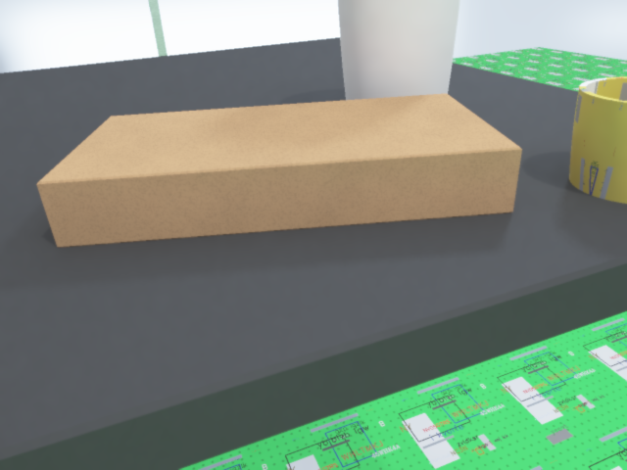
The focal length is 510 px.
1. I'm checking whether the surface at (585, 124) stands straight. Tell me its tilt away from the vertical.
3 degrees
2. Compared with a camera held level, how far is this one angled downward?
28 degrees
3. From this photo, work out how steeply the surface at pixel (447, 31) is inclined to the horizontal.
87 degrees
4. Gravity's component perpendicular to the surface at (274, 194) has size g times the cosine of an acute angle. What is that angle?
90 degrees
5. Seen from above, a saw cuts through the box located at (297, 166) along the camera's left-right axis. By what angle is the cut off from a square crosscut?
88 degrees
